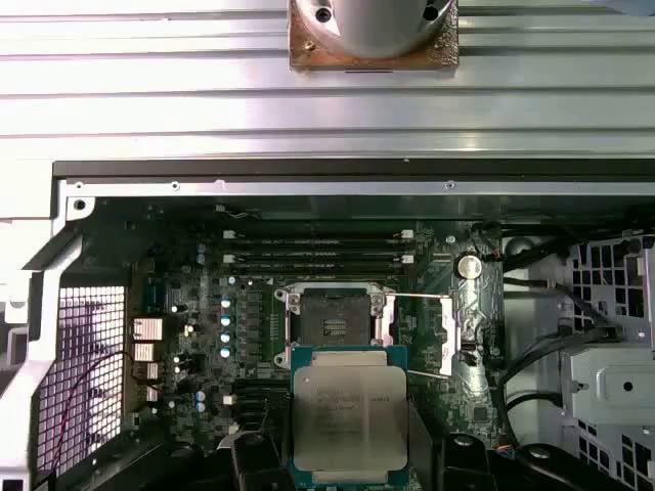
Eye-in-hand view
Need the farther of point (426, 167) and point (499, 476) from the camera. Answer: Point (426, 167).
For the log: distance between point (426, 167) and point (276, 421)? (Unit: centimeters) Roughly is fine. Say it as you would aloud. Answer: Fourteen centimetres.
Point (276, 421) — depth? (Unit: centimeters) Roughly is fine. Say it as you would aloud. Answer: Thirteen centimetres.
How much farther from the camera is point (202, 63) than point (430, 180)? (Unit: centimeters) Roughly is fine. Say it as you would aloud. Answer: Eighteen centimetres.
